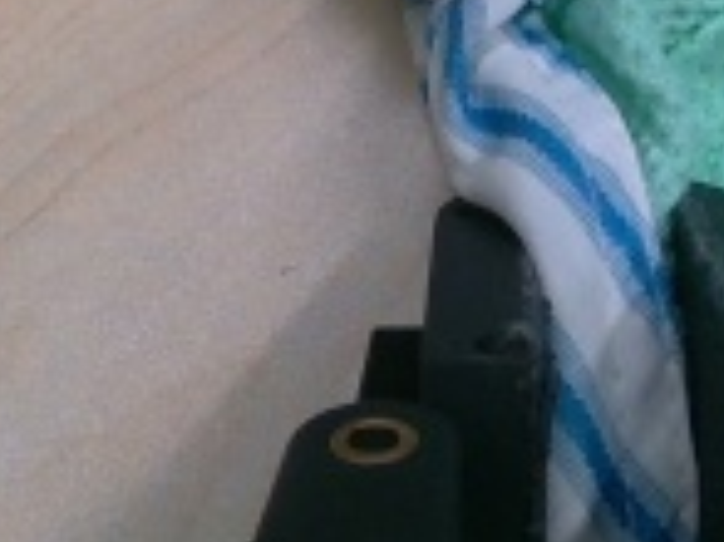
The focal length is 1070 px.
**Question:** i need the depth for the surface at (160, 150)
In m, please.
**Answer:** That's 0.123 metres.

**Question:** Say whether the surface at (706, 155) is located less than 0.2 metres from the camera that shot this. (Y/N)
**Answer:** Y.

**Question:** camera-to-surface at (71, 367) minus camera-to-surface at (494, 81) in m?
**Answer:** The gap is 0.030 metres.

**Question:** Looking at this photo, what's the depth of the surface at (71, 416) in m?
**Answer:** The depth is 0.116 metres.

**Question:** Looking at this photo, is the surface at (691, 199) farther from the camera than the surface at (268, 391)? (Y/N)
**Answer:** N.

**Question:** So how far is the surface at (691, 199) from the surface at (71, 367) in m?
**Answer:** Somewhere around 0.066 metres.

